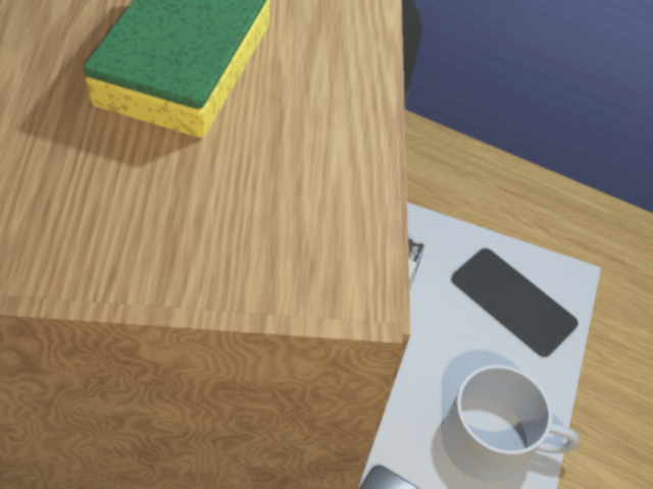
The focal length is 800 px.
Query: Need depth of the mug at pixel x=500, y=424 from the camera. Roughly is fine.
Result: about 83 cm
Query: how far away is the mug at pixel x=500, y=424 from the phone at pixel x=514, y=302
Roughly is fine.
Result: about 15 cm
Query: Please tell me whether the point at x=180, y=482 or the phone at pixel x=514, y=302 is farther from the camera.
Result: the phone at pixel x=514, y=302
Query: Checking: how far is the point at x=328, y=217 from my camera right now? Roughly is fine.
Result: about 35 cm
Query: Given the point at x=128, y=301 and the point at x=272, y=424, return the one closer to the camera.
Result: the point at x=128, y=301
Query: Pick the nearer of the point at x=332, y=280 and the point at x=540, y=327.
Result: the point at x=332, y=280
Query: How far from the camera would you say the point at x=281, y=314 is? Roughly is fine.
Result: about 32 cm
